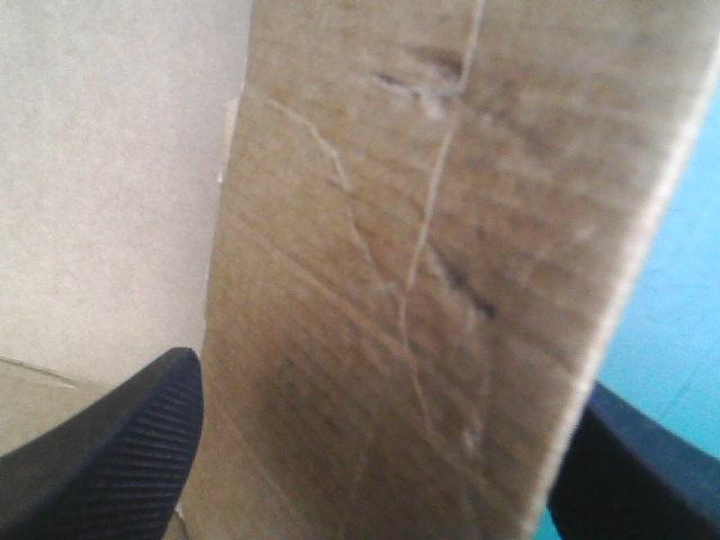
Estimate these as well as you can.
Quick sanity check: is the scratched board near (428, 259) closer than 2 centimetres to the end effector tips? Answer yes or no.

No

